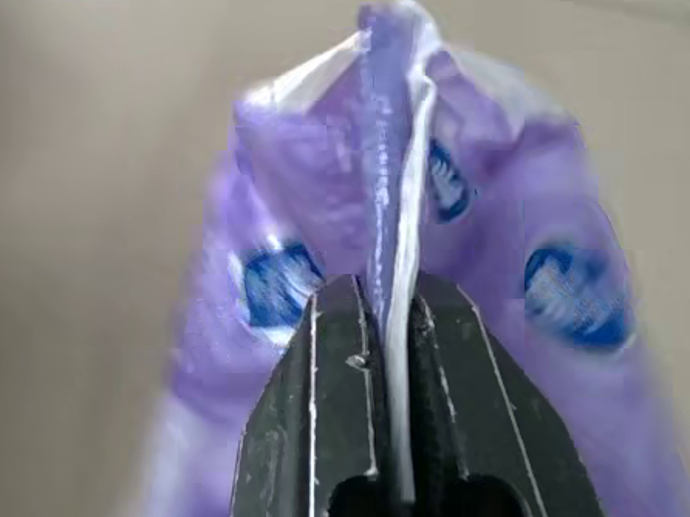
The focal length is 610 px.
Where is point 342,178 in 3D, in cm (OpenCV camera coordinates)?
(0.0, -1.5, 11.4)

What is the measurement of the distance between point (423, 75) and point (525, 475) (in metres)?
0.070

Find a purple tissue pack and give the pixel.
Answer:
[531,225]

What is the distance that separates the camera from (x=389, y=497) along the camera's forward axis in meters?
0.064

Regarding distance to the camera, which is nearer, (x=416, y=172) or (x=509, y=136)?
(x=416, y=172)

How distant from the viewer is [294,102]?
4.63 inches

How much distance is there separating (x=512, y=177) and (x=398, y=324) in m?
0.064

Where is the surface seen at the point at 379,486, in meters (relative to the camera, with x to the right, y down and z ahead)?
(0.003, 0.022, 0.061)

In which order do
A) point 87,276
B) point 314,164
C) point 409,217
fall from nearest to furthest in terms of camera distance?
point 409,217 → point 314,164 → point 87,276

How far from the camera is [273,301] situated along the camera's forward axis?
119 mm

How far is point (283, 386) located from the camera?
0.228ft

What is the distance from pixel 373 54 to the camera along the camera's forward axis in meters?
0.110

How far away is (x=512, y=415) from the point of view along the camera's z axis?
2.60 inches

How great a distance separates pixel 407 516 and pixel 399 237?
0.034 m

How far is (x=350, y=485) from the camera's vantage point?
59 millimetres

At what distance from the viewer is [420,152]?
0.302 ft

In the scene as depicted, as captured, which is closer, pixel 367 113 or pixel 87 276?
pixel 367 113

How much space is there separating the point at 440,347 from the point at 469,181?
5.6 cm
